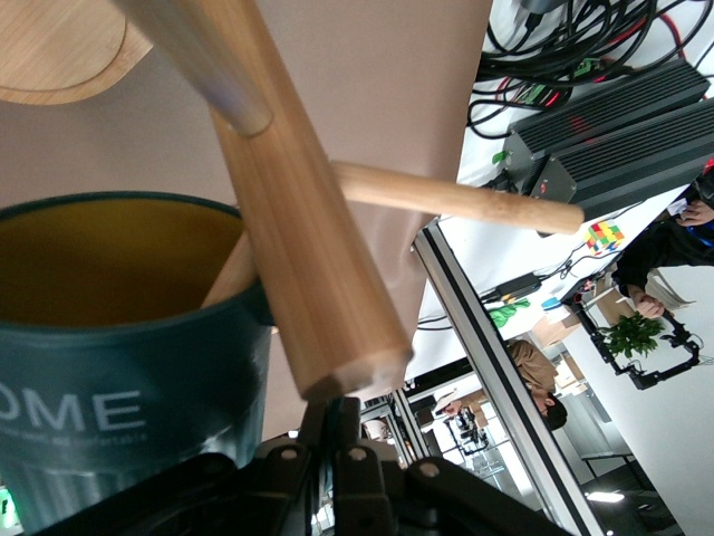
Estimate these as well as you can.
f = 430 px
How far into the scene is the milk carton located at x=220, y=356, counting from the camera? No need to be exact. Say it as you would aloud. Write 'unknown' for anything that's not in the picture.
unknown
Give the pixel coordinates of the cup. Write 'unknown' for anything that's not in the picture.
x=123, y=369
